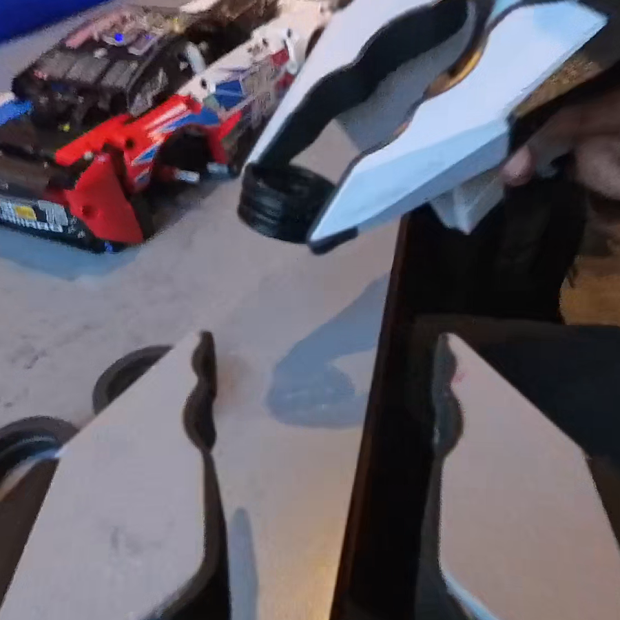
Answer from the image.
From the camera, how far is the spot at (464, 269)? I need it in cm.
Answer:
97.2
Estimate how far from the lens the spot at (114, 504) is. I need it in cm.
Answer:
8.0
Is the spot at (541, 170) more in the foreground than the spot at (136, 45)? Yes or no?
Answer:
Yes.
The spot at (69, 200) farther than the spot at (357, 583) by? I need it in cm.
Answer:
10.5
